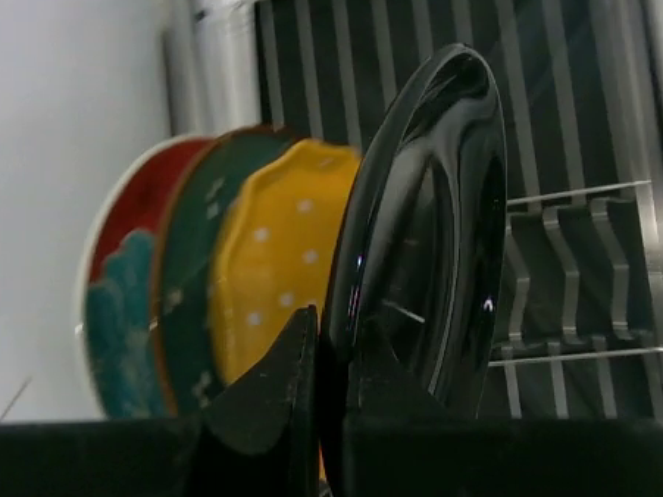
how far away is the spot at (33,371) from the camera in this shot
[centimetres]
42.0 centimetres.

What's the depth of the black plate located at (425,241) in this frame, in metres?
0.186 metres.

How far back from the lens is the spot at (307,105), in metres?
0.457 metres.

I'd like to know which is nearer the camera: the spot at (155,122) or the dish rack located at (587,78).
The dish rack located at (587,78).

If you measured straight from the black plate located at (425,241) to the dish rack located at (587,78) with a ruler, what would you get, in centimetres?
26.1 centimetres.

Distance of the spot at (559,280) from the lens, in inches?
14.9 inches.

